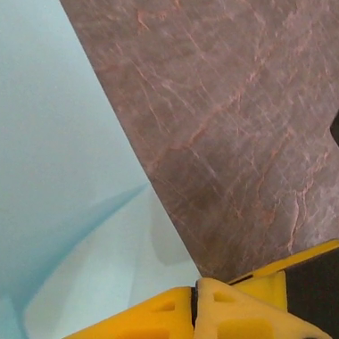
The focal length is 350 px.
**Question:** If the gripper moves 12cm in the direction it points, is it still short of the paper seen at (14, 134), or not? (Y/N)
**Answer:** N

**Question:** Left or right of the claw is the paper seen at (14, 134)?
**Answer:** left

